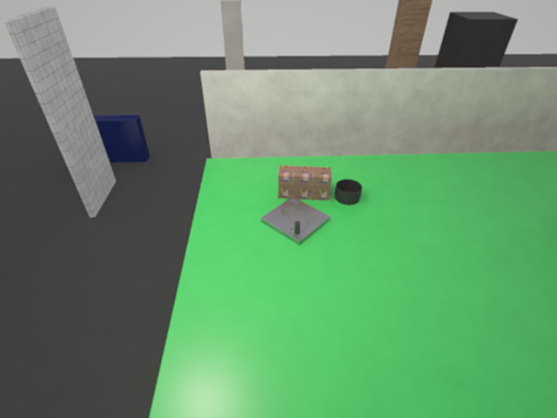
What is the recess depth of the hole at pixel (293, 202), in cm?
1.0

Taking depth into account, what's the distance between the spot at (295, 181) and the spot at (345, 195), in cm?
14.7

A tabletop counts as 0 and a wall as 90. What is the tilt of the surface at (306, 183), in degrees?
90

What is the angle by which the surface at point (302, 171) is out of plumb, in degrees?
89

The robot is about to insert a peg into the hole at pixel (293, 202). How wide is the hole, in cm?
3.1

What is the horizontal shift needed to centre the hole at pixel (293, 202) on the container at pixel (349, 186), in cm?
16.7

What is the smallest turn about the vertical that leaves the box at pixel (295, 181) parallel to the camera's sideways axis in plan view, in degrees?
4

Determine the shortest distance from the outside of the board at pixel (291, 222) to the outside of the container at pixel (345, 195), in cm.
8.2

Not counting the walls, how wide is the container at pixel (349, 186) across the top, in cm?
7.0

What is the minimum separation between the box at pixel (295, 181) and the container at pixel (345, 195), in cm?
1.6

